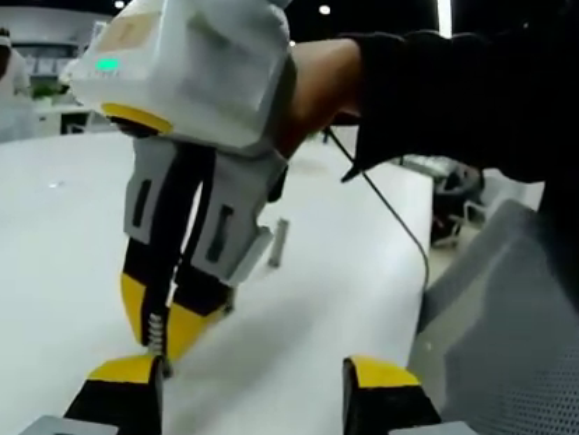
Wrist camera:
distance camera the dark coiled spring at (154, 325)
Around 15.0cm.
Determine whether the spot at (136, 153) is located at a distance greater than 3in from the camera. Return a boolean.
true
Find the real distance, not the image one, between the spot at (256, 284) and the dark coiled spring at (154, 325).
About 16.0cm.
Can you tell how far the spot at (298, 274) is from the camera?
Roughly 34.3cm from the viewpoint.
